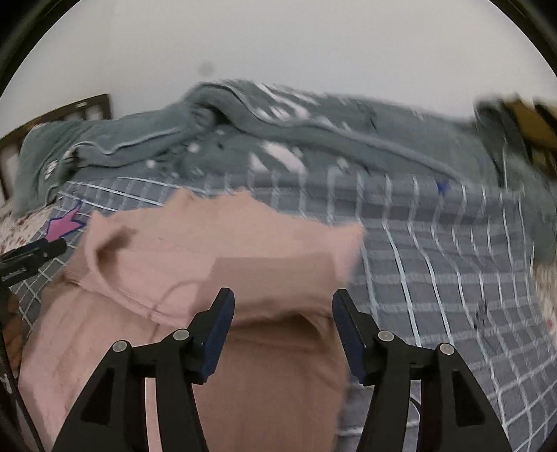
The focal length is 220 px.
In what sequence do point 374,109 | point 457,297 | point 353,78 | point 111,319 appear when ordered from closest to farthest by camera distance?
1. point 111,319
2. point 457,297
3. point 374,109
4. point 353,78

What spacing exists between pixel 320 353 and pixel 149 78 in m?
1.108

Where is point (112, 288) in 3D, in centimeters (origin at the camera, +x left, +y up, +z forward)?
(15.9, -5.7, 15.7)

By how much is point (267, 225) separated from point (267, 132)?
0.592 feet

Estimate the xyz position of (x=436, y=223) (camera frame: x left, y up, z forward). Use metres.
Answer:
(-0.245, 0.008, 0.277)

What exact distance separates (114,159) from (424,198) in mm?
611

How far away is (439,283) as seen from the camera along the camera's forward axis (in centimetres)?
19.7

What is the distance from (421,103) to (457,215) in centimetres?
49.1

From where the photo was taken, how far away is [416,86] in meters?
0.489

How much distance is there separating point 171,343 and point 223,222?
0.228 meters

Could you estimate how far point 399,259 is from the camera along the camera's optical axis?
0.771 feet

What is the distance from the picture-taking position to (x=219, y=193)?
0.355 metres

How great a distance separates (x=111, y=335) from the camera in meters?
0.135

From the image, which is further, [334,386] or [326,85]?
[326,85]

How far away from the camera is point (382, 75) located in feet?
1.668

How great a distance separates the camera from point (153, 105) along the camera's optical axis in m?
0.751

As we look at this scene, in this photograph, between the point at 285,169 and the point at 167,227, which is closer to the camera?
the point at 167,227

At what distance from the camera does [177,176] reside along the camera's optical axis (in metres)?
0.385

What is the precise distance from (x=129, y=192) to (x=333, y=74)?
0.652m

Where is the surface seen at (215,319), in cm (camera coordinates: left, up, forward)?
(2.7, -3.9, 8.4)

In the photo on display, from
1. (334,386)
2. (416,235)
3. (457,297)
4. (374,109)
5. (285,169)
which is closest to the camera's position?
(334,386)

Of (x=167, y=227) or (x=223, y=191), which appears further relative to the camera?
(x=223, y=191)

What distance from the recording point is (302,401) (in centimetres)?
10.9
